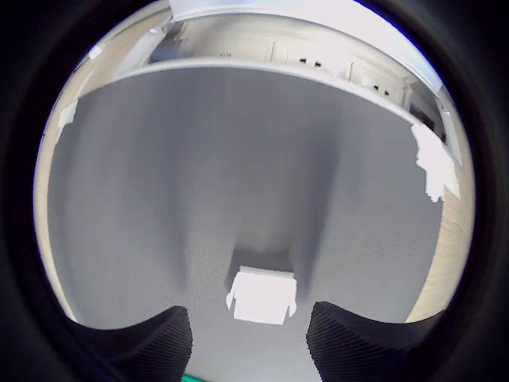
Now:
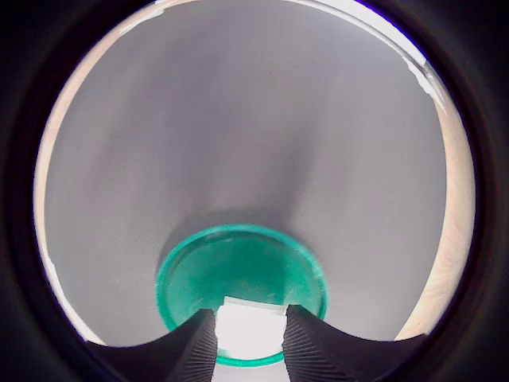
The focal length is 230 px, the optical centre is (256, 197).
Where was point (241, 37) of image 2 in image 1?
[121, 242]
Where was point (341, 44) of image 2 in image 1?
[252, 219]
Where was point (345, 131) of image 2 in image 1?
[234, 354]
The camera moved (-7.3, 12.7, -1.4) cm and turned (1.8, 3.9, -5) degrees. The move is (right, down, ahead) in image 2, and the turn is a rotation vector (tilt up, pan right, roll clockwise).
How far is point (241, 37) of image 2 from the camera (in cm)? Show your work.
In image 1: (121, 242)
Lens distortion: too large to triangulate
Estimated depth ≈ 10.7 cm
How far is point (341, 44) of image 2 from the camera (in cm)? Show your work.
In image 1: (252, 219)
Lens distortion: too large to triangulate
Estimated depth ≈ 10.9 cm
